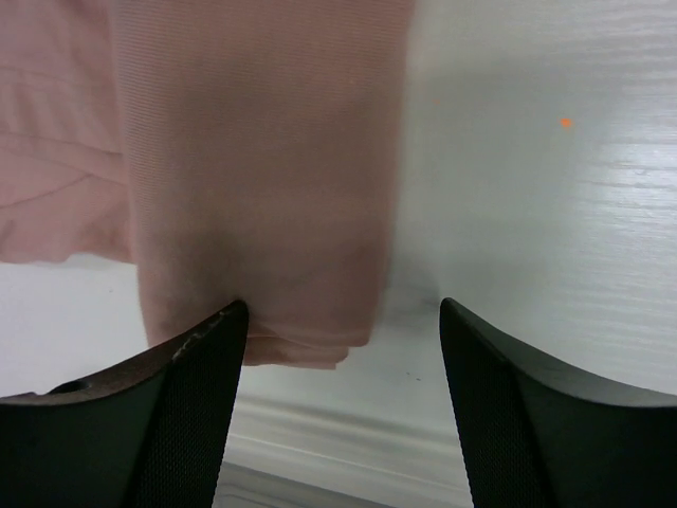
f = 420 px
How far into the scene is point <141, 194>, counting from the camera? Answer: It's 13.2 cm away.
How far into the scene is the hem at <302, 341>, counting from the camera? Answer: It's 16.1 cm away.
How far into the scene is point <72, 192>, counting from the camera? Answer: It's 18.4 cm away.
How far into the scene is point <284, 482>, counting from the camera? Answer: It's 24.4 cm away.
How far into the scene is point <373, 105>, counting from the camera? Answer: It's 12.3 cm away.
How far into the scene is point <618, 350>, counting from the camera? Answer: It's 13.8 cm away.
